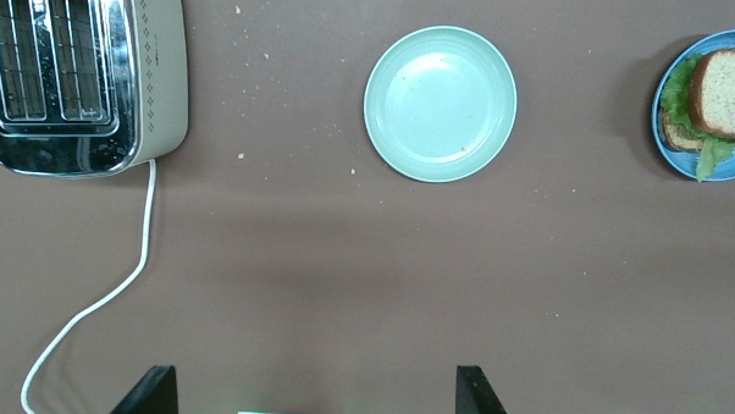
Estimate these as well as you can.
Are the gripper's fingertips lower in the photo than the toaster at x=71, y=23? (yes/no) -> Yes.
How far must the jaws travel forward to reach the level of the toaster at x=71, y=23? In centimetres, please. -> About 29.6 cm.
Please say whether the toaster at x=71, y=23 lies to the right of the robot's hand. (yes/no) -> No.
